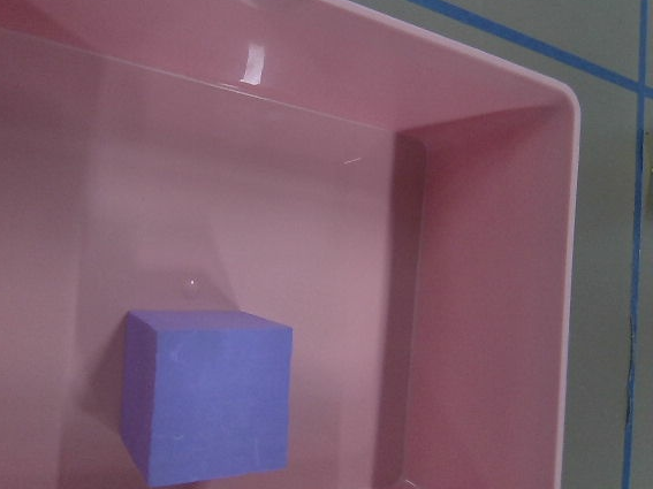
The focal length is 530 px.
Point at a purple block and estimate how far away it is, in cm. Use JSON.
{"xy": [206, 374], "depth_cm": 21.9}
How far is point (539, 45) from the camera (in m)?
0.416
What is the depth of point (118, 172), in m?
0.265
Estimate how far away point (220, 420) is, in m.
0.221
